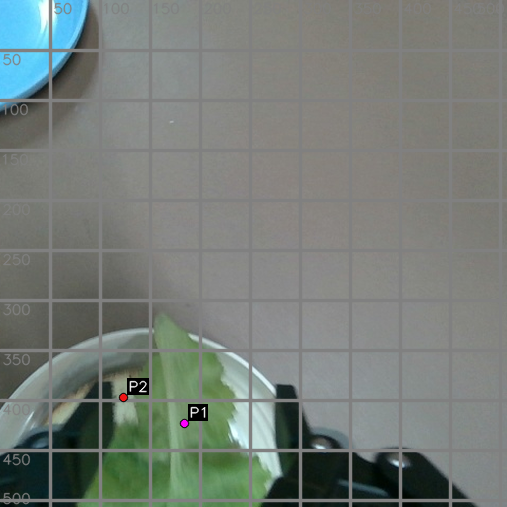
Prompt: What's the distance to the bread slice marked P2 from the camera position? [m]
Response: In camera coordinates, the bread slice marked P2 has a depth of 0.25 meters.

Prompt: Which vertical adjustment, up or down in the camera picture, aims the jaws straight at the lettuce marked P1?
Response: In the gripper's camera frame, the direction toward the lettuce marked P1 is down.

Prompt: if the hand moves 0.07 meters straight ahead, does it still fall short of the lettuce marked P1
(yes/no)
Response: No.

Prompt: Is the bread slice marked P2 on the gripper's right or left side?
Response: The bread slice marked P2 is positioned to the gripper's left.

